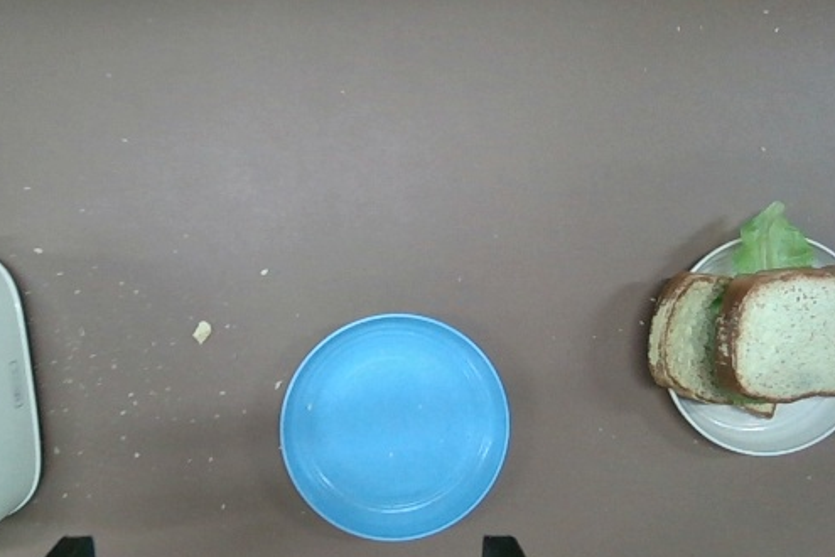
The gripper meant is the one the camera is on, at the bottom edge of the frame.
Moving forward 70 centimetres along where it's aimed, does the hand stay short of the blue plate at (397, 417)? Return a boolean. False
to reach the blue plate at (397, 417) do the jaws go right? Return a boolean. True
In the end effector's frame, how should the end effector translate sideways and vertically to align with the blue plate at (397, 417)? Right by 6.7 centimetres and down by 7.7 centimetres
